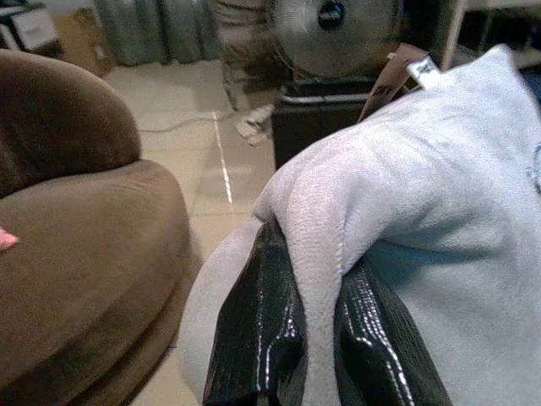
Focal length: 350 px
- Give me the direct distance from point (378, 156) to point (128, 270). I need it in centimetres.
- Roughly 66.5 centimetres
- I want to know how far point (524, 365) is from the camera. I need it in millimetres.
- Roughly 101 millimetres
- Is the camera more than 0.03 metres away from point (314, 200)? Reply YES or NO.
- YES
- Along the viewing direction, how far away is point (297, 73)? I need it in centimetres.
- Roughly 134.4 centimetres
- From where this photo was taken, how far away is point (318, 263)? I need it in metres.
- Roughly 0.068 metres
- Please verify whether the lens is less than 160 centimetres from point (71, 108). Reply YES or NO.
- YES
